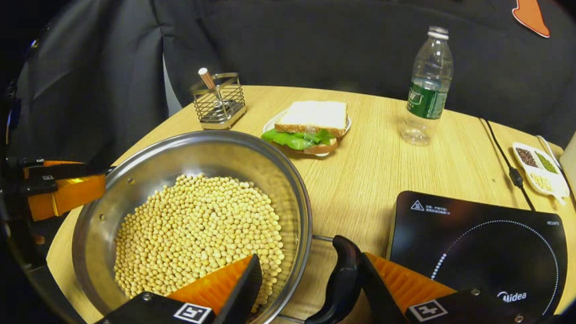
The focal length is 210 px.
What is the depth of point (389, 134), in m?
0.367
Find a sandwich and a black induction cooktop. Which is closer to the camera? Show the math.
Sandwich: pixel (310, 129), depth ≈ 30.8 cm
Black induction cooktop: pixel (468, 237), depth ≈ 14.9 cm
Comparison: 14.9 < 30.8
Answer: black induction cooktop
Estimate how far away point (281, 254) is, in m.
0.180
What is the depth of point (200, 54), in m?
0.566
